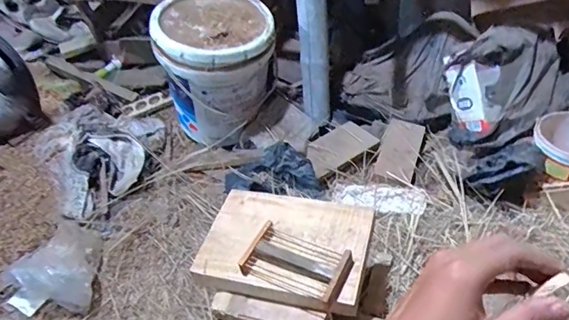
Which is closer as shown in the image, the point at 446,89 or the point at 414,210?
the point at 414,210

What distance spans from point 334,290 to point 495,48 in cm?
76.8

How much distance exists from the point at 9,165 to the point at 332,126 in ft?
2.78

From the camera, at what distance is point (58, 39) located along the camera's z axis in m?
1.57

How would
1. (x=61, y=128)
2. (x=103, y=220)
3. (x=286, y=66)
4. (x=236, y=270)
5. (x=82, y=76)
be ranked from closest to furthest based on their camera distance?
1. (x=236, y=270)
2. (x=103, y=220)
3. (x=61, y=128)
4. (x=82, y=76)
5. (x=286, y=66)

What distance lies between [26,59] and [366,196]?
4.042ft

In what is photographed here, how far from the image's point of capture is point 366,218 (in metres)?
0.78

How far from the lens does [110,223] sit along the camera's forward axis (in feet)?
3.46

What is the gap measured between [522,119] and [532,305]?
93.9cm

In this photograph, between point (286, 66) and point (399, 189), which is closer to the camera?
point (399, 189)

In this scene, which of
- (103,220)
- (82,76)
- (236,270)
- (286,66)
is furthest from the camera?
(286,66)

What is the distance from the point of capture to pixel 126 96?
4.519 feet

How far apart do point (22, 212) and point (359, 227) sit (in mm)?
830

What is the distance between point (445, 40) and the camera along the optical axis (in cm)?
123.2

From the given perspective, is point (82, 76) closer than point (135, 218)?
No

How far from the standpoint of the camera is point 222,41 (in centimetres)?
105.5

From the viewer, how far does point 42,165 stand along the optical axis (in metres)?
1.17

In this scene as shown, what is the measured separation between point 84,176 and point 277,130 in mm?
490

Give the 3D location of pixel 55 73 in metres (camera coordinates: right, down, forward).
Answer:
(-0.656, -0.249, 1.320)

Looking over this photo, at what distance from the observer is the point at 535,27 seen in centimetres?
130.6

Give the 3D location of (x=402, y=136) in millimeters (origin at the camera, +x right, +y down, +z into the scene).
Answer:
(321, -64, 1199)

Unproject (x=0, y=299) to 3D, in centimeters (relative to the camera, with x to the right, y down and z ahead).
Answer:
(-57.3, 28.3, 94.3)

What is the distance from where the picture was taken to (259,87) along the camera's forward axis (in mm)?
1147
